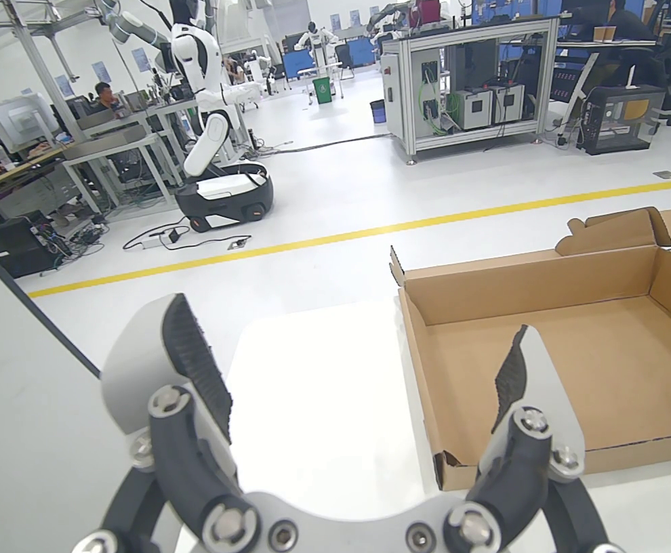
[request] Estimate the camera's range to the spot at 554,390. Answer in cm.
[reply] Looks like 8 centimeters.
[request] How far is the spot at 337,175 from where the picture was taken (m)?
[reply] The depth is 3.03 meters.
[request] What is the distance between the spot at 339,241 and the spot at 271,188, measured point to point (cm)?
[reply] It comes to 91 centimeters.
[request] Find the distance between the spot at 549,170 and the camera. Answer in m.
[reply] Maybe 2.35 meters.
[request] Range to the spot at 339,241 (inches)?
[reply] About 82 inches from the camera.
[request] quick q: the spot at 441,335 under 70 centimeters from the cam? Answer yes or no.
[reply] Yes
